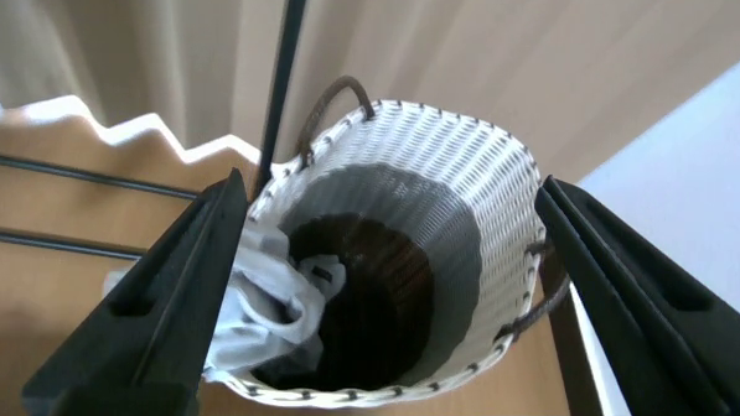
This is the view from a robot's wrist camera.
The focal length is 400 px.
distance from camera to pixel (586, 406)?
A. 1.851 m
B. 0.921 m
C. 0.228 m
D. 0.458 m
B. 0.921 m
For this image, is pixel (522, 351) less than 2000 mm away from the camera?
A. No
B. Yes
B. Yes
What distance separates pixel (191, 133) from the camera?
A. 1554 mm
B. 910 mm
B. 910 mm
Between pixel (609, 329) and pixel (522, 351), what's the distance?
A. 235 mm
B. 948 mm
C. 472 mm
B. 948 mm
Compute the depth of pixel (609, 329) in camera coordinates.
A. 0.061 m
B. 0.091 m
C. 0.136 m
C. 0.136 m
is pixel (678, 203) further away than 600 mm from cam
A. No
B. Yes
B. Yes
